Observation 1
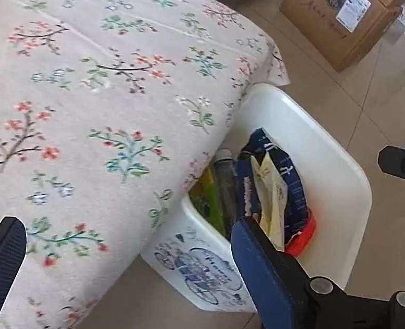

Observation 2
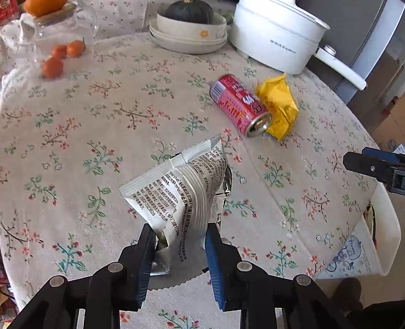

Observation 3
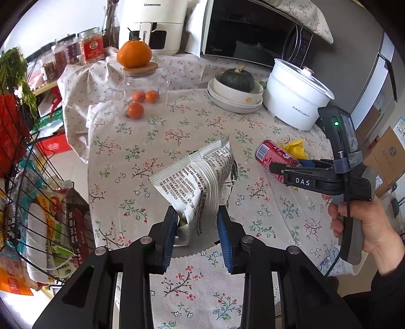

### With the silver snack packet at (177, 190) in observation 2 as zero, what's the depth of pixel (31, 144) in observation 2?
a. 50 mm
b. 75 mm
b

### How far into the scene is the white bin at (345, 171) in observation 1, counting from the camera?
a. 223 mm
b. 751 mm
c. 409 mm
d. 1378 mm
c

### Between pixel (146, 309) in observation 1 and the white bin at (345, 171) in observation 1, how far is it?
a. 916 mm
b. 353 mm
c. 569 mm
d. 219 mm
b

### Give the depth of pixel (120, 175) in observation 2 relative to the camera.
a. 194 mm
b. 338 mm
a

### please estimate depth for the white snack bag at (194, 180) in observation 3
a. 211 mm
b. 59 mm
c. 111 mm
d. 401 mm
c

